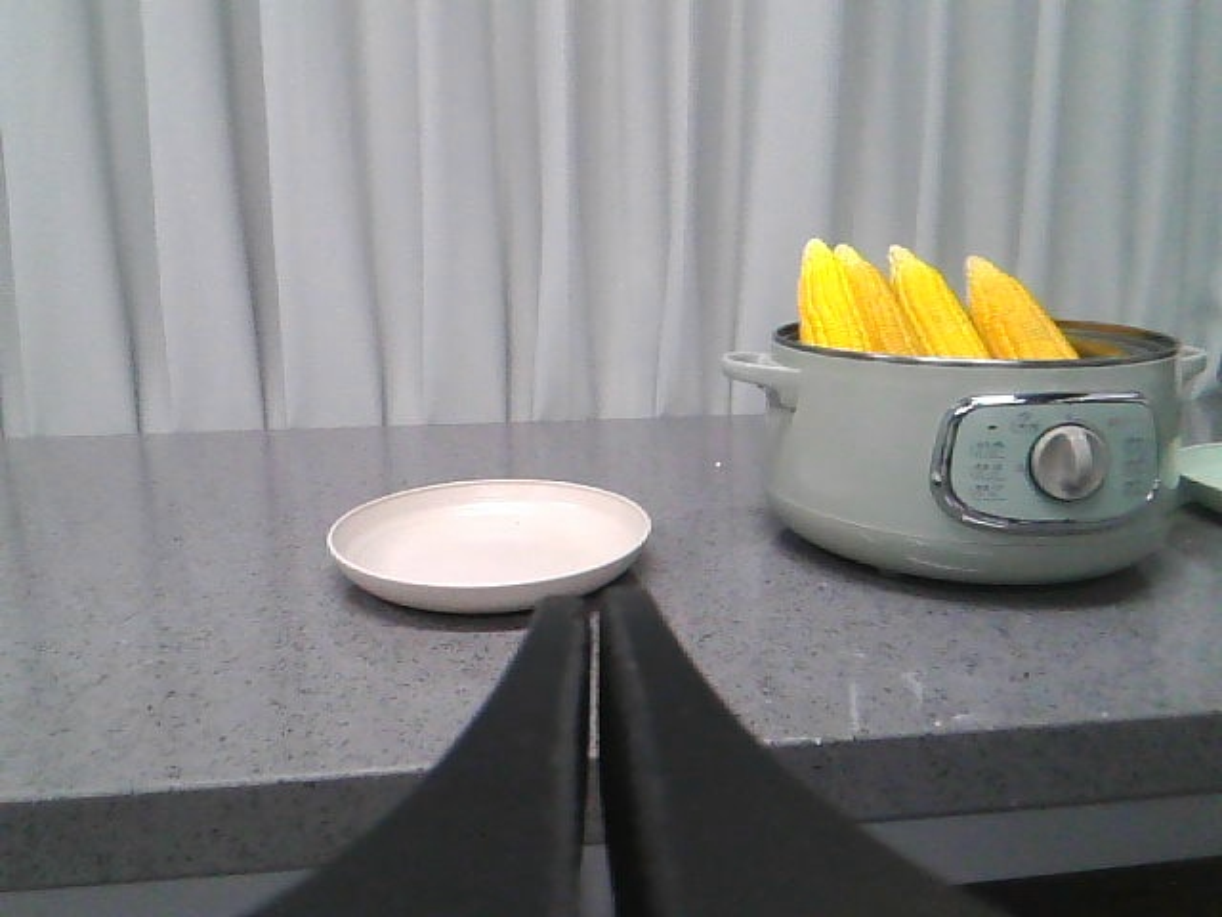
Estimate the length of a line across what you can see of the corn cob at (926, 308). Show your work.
Physical size ≈ 3.7 cm
Edge pixels: (909, 319), (954, 293)
Size in the image = √((954 − 909)² + (319 − 293)²) = 52 px
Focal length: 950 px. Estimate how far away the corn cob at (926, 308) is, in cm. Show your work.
Distance from the camera = focal length × physical size ÷ size in the image = 950 × 3.7 ÷ 52 = 67.6 cm
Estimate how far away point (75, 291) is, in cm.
93.3
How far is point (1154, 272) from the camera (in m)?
1.035
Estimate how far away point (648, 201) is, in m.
0.972
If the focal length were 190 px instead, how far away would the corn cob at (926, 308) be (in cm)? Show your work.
Distance from the camera = focal length × physical size ÷ size in the image = 190 × 3.7 ÷ 52 = 13.5 cm
